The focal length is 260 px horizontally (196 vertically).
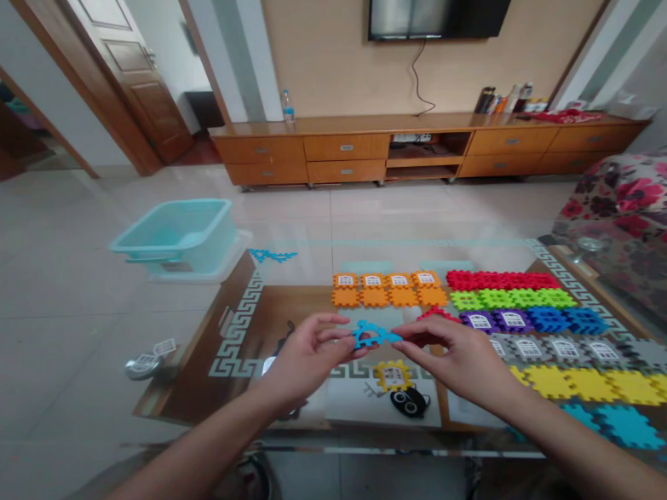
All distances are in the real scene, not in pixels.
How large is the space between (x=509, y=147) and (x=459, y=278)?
62.60 inches

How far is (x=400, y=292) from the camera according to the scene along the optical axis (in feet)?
1.693

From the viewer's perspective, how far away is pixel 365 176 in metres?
1.794

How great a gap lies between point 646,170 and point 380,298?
3.485 feet

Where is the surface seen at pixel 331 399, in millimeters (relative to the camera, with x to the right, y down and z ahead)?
(-4, 434, 562)

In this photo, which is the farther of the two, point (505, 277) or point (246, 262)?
point (246, 262)

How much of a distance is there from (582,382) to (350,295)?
0.380m

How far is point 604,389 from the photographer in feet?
1.124

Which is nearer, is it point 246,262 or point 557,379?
point 557,379

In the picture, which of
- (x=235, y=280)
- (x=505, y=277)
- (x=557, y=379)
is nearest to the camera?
(x=557, y=379)

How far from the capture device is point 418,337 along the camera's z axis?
0.316m

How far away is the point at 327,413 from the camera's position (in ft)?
1.752

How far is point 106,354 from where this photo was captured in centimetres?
97.1

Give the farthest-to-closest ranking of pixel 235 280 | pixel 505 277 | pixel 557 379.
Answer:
pixel 235 280, pixel 505 277, pixel 557 379

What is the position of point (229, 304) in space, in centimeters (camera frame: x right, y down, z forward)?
(-27.0, 18.7, 69.2)

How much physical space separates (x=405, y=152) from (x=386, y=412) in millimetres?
1894

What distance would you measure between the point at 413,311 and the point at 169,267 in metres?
0.506

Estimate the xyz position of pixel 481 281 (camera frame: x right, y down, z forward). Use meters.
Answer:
(0.300, 0.084, 0.522)

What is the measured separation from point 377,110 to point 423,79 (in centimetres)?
33.7

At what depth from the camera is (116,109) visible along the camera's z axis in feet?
6.090

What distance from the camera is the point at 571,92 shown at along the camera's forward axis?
1.618 meters

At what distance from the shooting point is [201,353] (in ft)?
1.914
